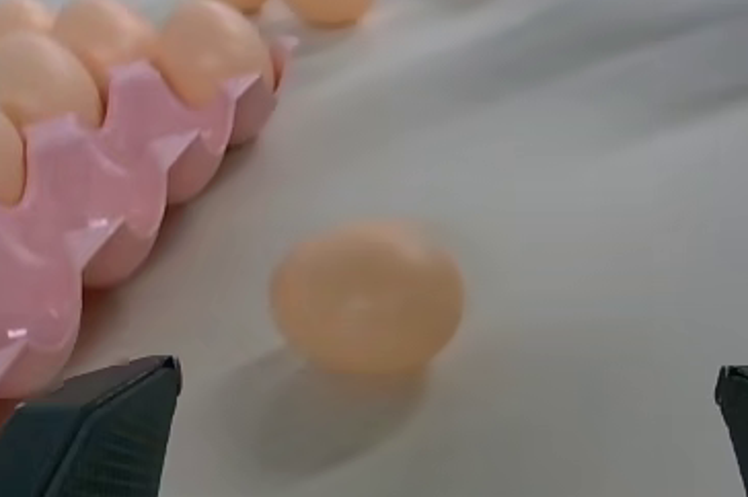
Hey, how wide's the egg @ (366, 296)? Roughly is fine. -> Approx. 0.05m.
